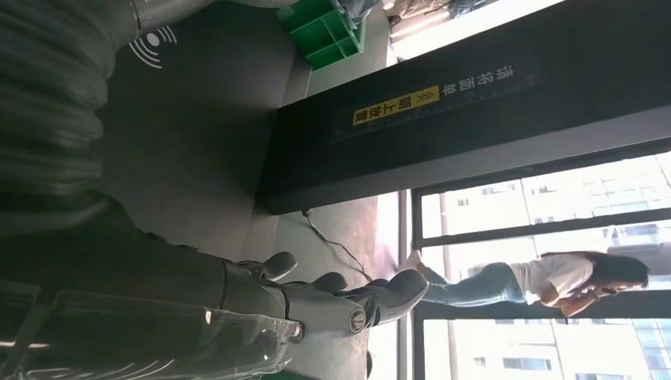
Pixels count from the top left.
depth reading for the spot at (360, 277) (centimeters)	64
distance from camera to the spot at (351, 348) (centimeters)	58
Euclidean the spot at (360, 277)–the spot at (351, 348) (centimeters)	13
